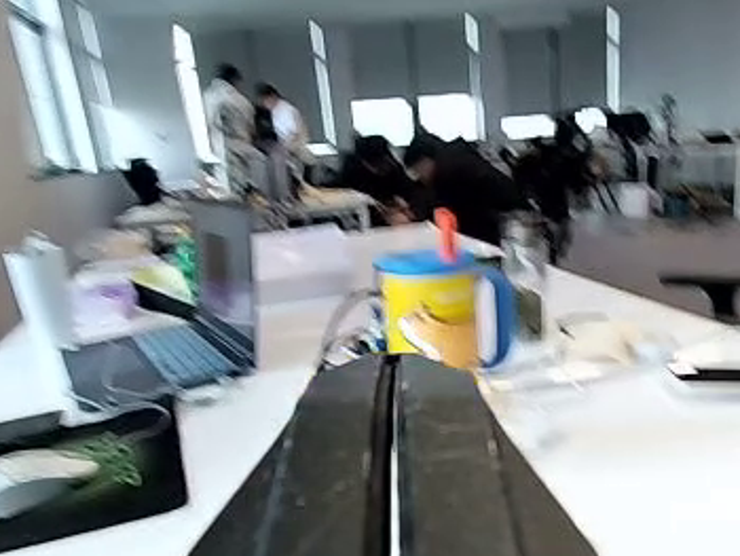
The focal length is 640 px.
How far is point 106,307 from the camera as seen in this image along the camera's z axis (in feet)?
4.091

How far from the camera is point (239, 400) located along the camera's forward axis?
2.613 feet

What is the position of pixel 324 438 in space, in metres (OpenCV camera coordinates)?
(-0.005, 0.018, 0.070)

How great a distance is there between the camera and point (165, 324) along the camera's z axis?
1142 millimetres

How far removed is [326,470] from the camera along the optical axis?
0.065 m

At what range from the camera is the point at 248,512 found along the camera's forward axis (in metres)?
0.063

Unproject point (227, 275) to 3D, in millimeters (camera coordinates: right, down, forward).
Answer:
(-221, -2, 1001)

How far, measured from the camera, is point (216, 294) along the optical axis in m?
1.051

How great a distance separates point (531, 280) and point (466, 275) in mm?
412

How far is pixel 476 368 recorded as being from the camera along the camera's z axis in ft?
1.858

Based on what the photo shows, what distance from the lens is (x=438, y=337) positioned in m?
0.544

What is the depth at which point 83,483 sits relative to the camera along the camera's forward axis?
618 mm

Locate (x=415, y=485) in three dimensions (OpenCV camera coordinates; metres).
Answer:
(0.005, 0.021, 0.063)
